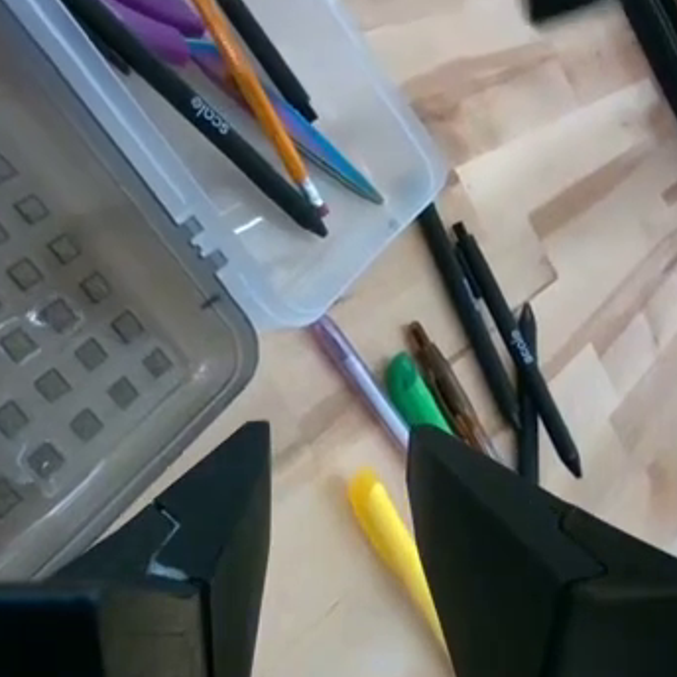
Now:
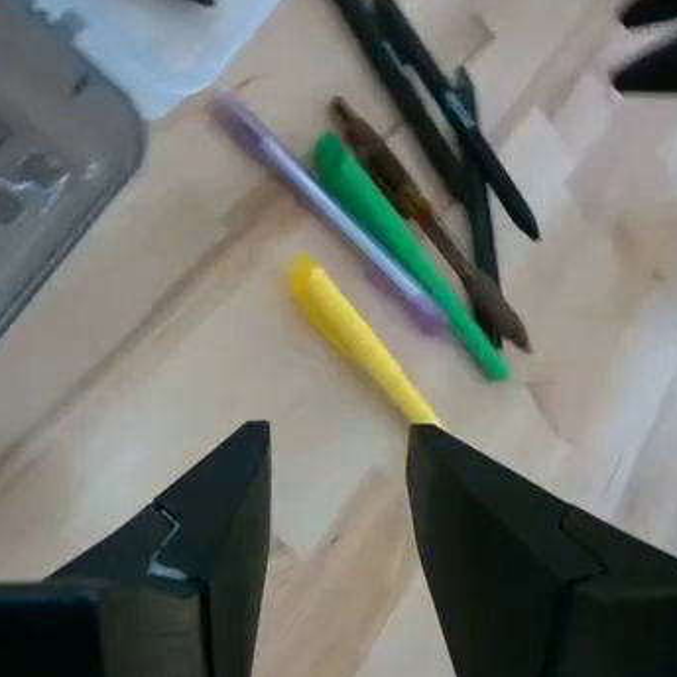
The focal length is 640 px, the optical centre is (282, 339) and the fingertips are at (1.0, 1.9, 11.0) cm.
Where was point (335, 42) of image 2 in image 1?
[422, 274]
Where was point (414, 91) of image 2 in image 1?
[482, 322]
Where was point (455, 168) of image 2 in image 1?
[510, 395]
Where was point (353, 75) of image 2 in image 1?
[432, 304]
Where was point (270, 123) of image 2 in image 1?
[354, 340]
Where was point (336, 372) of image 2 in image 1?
[376, 580]
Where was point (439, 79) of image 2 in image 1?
[506, 313]
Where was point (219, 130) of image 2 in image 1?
[310, 343]
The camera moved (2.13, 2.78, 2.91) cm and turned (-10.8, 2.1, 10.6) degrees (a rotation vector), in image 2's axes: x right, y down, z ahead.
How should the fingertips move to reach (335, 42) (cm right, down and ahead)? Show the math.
Same point in image 1: (422, 274)
Lens distortion: small
With the camera's turn undone = (422, 274) rotated by (10.8, -2.1, -10.6) degrees = (377, 126)
Disparity in y = 126 − 42 = 84 px
Pixels from centre = 126 − 339 = -213 px
Depth = (focal length × move down − pixels from centre × move ahead) / disparity = (640 × 2.78 − (-213) × 2.91) / 84 = (1779.2 − (-619.83)) / 84 = 2399.03 / 84 = 28.6 cm
Right of the camera = (x − centre x) × depth / focal length = (335 − 282) × 28.6 / 640 = 2.4 cm
Down from the camera = (y − centre y) × depth / focal length = (42 − 339) × 28.6 / 640 = -13.3 cm
Offset = (right, down, depth) − fingertips = (2.4, -13.3, 28.6) − (1.0, 1.9, 11.0) = (1.4, -15.2, 17.6) cm
Would the fingertips close on that exact spot? no
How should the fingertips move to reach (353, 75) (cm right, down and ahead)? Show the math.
Same point in image 1: (432, 304)
Lens distortion: small
With the camera's turn undone = (432, 304) rotated by (10.8, -2.1, -10.6) degrees = (391, 156)
Disparity in y = 156 − 75 = 81 px
Pixels from centre = 156 − 339 = -183 px
Depth = (focal length × move down − pixels from centre × move ahead) / disparity = (640 × 2.78 − (-183) × 2.91) / 81 = (1779.2 − (-532.53)) / 81 = 2311.73 / 81 = 28.5 cm
Right of the camera = (x − centre x) × depth / focal length = (353 − 282) × 28.5 / 640 = 3.2 cm
Down from the camera = (y − centre y) × depth / focal length = (75 − 339) × 28.5 / 640 = -11.8 cm
Offset = (right, down, depth) − fingertips = (3.2, -11.8, 28.5) − (1.0, 1.9, 11.0) = (2.2, -13.7, 17.5) cm
Would the fingertips close on that exact spot? no
